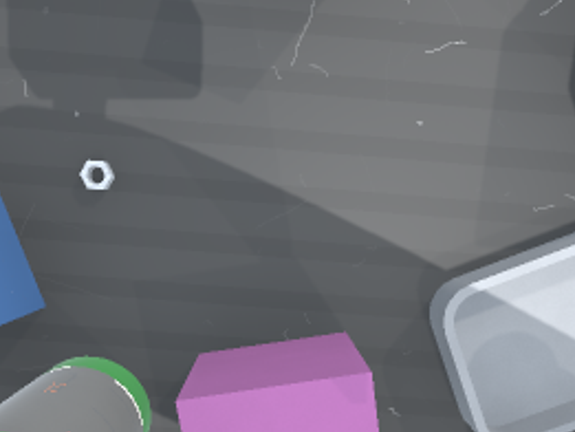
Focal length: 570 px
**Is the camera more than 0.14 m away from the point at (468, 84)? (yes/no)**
yes

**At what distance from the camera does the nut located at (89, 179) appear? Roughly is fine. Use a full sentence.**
Seen from the camera, the nut located at (89, 179) lies at a depth of 0.21 m.

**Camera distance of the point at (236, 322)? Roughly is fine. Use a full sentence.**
The z-distance from the camera to the point at (236, 322) is 0.21 m.

